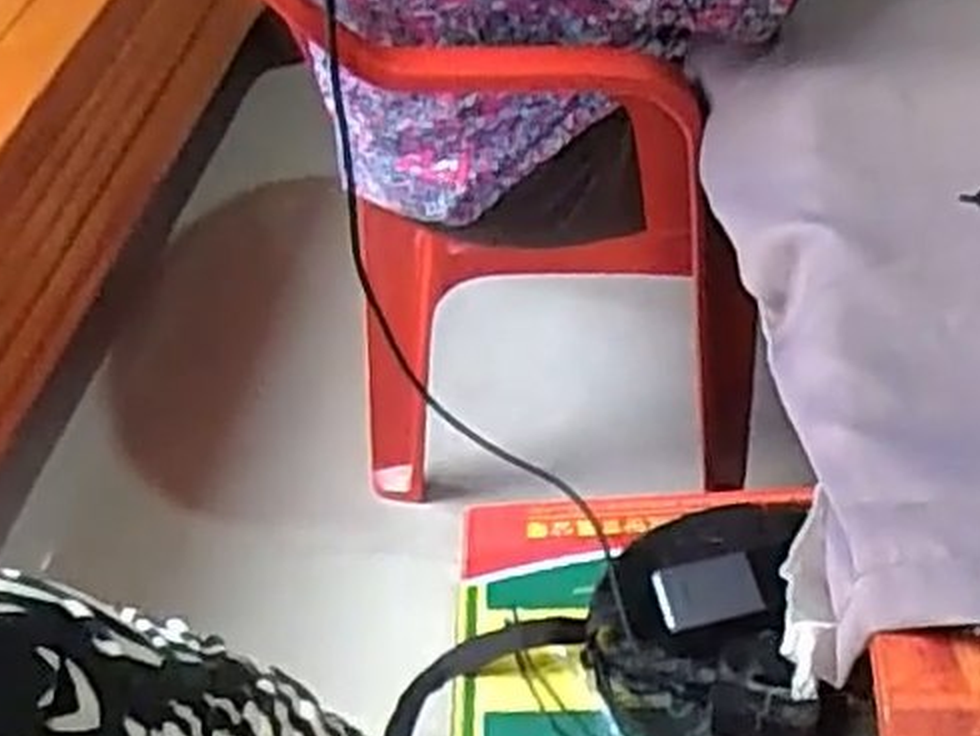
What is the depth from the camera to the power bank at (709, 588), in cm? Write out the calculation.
Edges: (657, 606), (758, 580)
Real span across the line of sight ≈ 7.8 cm
Apparent span = √((758 - 657)² + (606 - 580)²) = 104 px
Focal length ≈ 1190 px
Depth = focal length × real span / apparent span = 1190 × 7.8 / 104 = 89.2 cm
